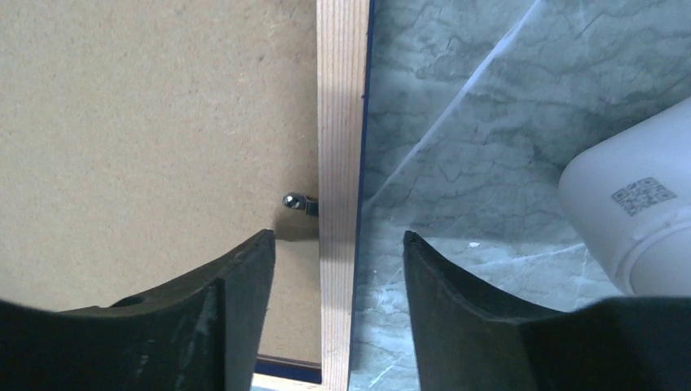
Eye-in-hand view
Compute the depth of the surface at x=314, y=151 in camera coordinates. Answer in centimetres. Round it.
13 cm
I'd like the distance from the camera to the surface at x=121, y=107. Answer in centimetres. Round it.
14 cm
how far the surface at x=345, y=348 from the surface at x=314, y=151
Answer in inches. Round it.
4 in
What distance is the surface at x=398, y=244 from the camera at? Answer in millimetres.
162 mm
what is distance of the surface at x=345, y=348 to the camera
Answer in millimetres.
189 mm
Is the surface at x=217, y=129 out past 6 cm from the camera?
Yep
